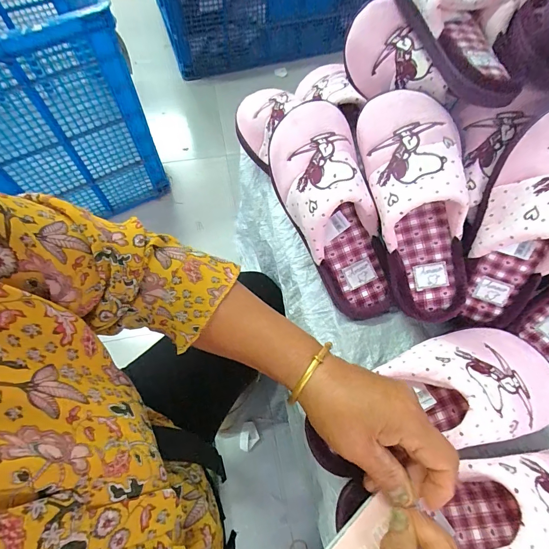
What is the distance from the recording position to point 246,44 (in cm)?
130.8

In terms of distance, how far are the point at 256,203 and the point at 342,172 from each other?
0.194 meters

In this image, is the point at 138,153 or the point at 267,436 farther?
the point at 138,153

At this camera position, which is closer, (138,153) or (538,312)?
(538,312)

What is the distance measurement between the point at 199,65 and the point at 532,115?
4.413 feet

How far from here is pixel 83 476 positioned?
18.8 cm

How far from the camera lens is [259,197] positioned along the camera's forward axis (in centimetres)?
49.3

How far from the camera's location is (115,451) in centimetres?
21.9

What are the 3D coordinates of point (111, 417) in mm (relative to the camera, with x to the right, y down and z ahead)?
(-111, 97, 232)

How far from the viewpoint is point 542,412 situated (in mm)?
306

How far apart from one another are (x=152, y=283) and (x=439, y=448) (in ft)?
0.829

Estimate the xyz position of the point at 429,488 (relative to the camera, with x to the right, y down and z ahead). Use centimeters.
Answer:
(11.2, 15.5, 24.8)

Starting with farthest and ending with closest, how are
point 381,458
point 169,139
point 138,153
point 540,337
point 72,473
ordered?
point 169,139
point 138,153
point 540,337
point 381,458
point 72,473

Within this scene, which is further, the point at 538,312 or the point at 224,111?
the point at 224,111

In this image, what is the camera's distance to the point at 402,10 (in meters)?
0.371

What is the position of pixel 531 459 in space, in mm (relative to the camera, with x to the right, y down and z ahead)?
(212, 152, 282)

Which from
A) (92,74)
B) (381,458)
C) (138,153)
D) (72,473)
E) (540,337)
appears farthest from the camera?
(138,153)

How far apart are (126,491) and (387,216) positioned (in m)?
0.306

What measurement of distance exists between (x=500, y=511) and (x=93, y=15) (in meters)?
0.883

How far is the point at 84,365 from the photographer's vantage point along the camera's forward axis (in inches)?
9.39

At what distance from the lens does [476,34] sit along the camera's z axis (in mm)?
348

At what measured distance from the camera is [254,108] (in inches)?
18.14

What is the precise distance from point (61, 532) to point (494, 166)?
44.7 centimetres
